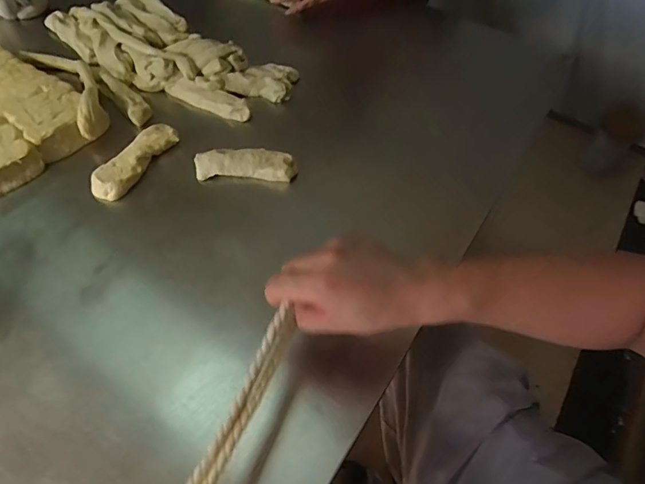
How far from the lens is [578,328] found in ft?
1.32

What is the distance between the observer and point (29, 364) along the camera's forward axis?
1.579 feet

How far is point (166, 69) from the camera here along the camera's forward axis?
724mm

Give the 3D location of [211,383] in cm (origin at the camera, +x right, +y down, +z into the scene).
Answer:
(-11.8, 14.9, 48.2)

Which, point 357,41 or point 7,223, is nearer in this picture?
point 7,223

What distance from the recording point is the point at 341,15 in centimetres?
105.8

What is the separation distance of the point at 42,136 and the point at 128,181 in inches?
5.42

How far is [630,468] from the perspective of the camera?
32.17 inches

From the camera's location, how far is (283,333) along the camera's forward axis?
1.410ft

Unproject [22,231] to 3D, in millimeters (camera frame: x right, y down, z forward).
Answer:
(-381, -13, 580)

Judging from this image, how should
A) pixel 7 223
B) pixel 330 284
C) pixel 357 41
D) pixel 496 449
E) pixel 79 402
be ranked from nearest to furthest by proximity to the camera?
pixel 330 284 → pixel 79 402 → pixel 496 449 → pixel 7 223 → pixel 357 41

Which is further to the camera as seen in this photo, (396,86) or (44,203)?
(396,86)

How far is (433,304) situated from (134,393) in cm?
31.7

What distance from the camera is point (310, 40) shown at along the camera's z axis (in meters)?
1.14

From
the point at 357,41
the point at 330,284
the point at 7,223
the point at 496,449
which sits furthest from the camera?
the point at 357,41

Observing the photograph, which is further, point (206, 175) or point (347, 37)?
point (347, 37)

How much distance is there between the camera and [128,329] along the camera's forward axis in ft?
1.69

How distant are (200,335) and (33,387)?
6.72 inches

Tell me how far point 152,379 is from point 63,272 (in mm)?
181

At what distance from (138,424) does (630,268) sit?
121.5cm

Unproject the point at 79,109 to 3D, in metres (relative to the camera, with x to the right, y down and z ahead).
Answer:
(-0.343, -0.187, 0.646)

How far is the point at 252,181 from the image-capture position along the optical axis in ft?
2.09

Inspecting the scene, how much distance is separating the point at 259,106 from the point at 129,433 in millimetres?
514
